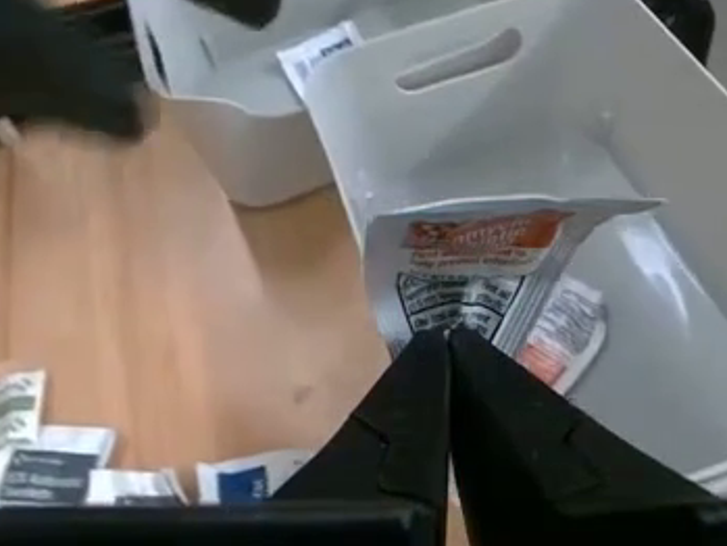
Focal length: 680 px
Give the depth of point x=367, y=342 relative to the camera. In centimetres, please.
Maybe 28.5 centimetres.
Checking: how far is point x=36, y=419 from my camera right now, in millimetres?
288 millimetres or so.
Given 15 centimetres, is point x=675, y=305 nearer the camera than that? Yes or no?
No.
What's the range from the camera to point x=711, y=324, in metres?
About 0.259 metres from the camera.
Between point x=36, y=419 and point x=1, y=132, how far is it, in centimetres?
~19.3 centimetres
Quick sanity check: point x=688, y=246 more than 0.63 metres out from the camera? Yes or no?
No.
